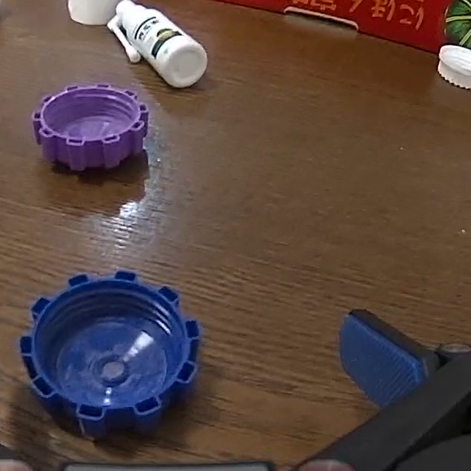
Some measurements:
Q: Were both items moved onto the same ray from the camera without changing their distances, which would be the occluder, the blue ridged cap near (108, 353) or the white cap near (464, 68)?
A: The blue ridged cap.
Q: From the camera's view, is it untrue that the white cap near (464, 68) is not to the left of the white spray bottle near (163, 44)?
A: No.
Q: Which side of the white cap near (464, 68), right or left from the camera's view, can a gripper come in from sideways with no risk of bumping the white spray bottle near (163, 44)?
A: Right.
